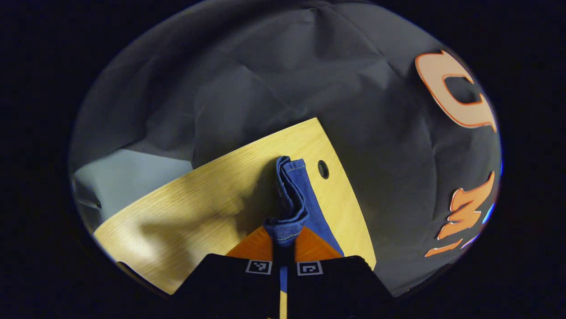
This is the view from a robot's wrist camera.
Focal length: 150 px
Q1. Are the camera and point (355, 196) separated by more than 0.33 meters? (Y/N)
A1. Y

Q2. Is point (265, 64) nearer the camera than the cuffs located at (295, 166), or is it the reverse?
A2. In this photo, of point (265, 64) and the cuffs located at (295, 166), the one closer to the camera is the cuffs located at (295, 166).

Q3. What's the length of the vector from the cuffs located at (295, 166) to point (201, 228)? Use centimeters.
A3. In the real scene, the cuffs located at (295, 166) and point (201, 228) are separated by 20.6 centimeters, point to point.

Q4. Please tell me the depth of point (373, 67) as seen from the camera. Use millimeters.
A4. The distance between the lens and point (373, 67) is 261 millimeters.

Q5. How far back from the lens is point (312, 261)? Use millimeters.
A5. From the lens, point (312, 261) is about 62 millimeters away.

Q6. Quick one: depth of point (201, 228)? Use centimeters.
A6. In camera coordinates, point (201, 228) has a depth of 12.0 centimeters.

